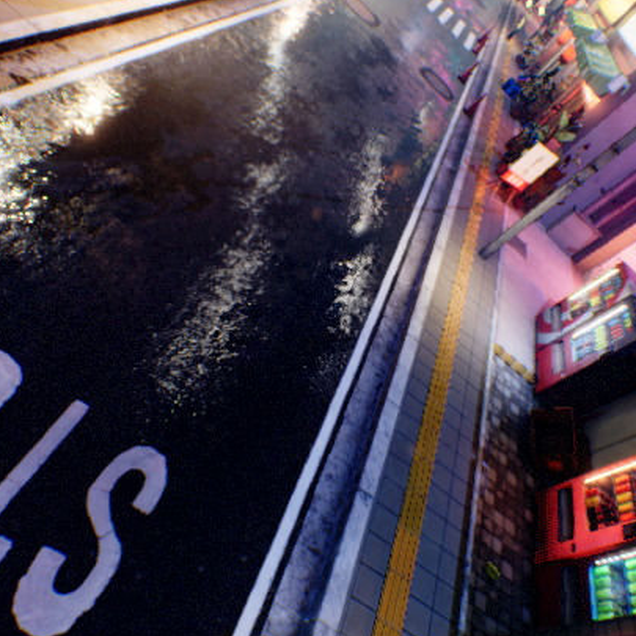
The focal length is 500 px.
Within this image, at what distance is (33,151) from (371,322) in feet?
15.5

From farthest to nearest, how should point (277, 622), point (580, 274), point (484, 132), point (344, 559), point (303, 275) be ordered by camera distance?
point (484, 132), point (580, 274), point (303, 275), point (344, 559), point (277, 622)

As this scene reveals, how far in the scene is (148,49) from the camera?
8.07 meters

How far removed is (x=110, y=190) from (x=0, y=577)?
4.11m

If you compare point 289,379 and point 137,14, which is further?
point 137,14

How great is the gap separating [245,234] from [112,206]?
1.72 metres

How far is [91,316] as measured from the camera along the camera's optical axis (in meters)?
5.19

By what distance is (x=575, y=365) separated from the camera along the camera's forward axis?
8196 millimetres

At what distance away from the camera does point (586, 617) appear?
5.33 metres

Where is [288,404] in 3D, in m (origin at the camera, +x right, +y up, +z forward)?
(-0.33, -1.01, 5.92)

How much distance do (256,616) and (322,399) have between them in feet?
8.03

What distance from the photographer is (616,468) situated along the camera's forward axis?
627 centimetres

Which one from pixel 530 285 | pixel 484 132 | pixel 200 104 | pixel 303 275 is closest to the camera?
pixel 303 275

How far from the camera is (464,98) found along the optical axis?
1670cm

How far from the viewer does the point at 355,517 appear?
17.5 ft

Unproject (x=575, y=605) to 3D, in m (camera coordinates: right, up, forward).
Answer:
(2.99, -3.33, 5.60)

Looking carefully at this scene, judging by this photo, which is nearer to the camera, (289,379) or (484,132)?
(289,379)

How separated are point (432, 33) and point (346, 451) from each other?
18.3m

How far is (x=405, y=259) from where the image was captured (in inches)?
357

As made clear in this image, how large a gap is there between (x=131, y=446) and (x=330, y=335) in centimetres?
304

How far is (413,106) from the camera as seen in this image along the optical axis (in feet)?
44.3

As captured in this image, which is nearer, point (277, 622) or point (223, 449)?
point (277, 622)

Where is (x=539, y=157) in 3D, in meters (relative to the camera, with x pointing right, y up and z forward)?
(5.40, 3.90, 11.78)
